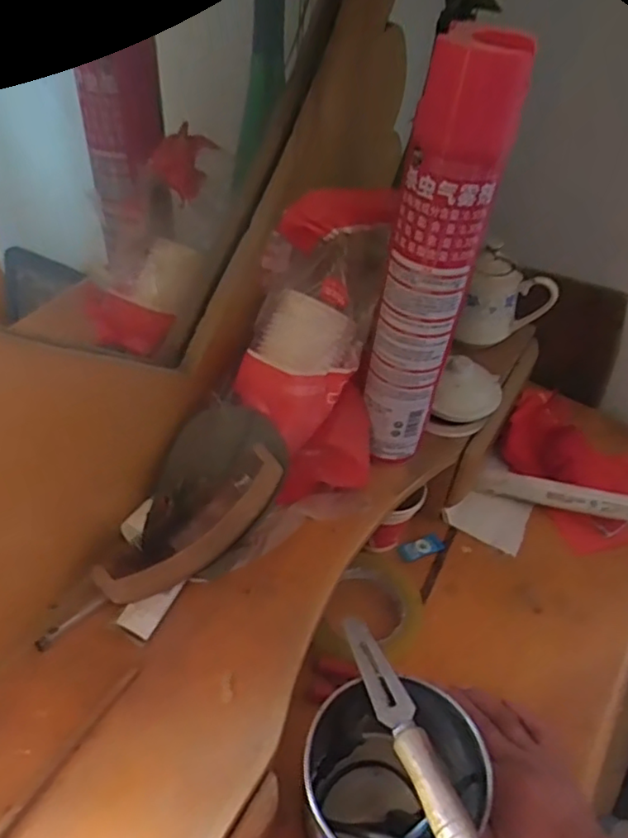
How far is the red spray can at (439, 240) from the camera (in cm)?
47.5
